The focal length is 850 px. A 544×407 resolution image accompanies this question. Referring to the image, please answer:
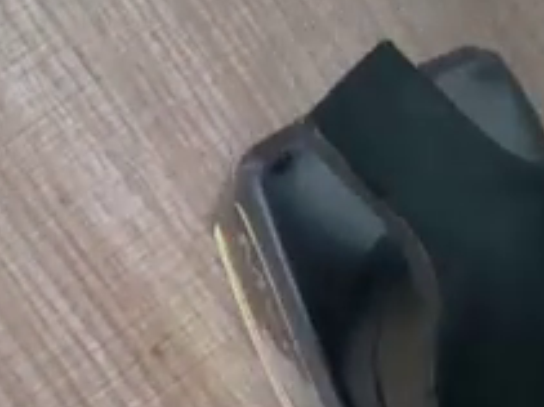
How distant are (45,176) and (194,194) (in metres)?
0.03

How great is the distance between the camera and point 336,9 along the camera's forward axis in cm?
20.0

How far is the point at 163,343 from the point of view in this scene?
188 millimetres

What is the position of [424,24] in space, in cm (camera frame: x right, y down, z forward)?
(3.5, -4.1, 20.2)

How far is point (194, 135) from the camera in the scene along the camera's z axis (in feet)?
0.63

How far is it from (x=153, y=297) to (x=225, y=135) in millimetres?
40

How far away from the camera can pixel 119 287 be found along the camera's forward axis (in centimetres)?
18.8

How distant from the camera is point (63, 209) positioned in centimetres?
18.8

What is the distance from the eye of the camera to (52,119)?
19.0 centimetres

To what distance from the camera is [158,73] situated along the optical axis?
193 mm

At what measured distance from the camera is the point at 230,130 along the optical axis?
0.637 feet

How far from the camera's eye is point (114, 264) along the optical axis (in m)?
0.19

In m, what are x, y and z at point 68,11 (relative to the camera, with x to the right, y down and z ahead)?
(-0.046, -0.044, 0.192)

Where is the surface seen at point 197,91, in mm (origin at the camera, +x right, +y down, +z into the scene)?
(-17, -25, 194)
